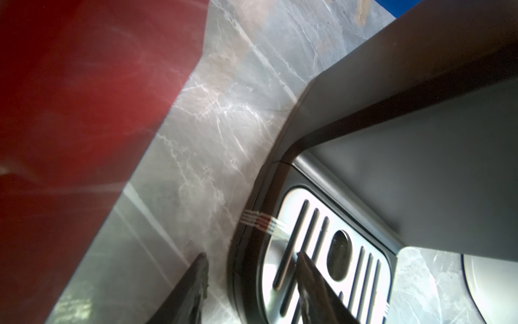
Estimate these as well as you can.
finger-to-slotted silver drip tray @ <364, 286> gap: 0.09 m.
